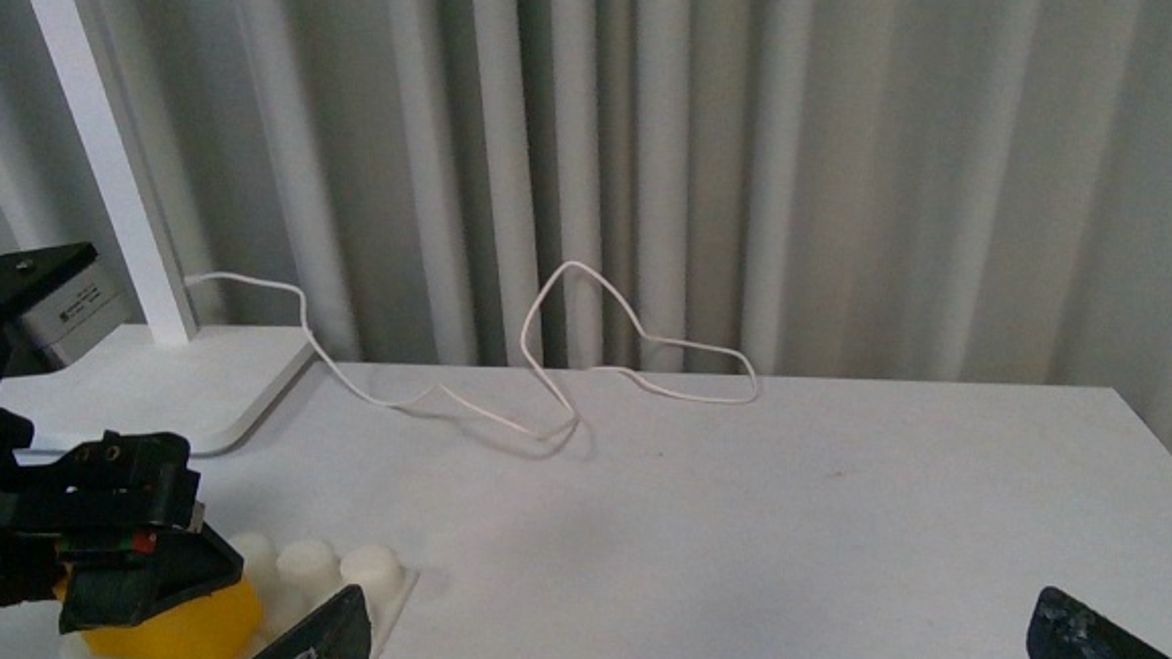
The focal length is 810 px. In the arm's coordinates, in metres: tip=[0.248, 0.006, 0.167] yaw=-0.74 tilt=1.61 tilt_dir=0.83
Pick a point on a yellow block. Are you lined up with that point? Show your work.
Yellow block: at (203, 633)
Going straight down, the gripper lands: below the picture
Gap right in the picture: about -0.172 m
Gap up in the picture: about 0.159 m
Picture right, in the arm's axes = (cos(yaw), sin(yaw)) = (cos(-0.74), sin(-0.74)) = (0.738, -0.674)
Picture up, in the arm's axes = (-sin(yaw), cos(yaw)) = (0.674, 0.738)
Move = gap right * picture right + gap up * picture up = -0.172 * (0.738, -0.674) + 0.159 * (0.674, 0.738) = (-0.020, 0.233) m
Target = tip + move = (0.248, 0.006) + (-0.020, 0.233) = (0.228, 0.239) m
Distance to move = sqrt((-0.020)^2 + 0.233^2) = 0.234 m
Lined up (within 0.02 m)? 0.234 >= 0.02, so no
